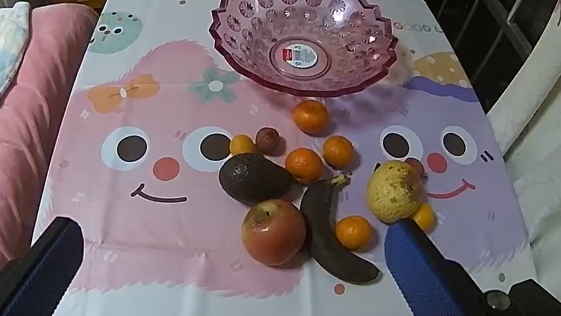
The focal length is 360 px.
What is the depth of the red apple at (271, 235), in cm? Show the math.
Physical span ~ 7.0 cm
Endpoints: (259, 262), (288, 201)
Apparent span = sqrt((288 - 259)**2 + (262 - 201)**2) = 68 px
Distance from the camera = focal length * physical span / apparent span = 360 * 7.0 / 68 = 37.1 cm
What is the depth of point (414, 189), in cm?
36.8
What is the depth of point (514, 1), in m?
0.528
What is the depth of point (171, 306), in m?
0.346
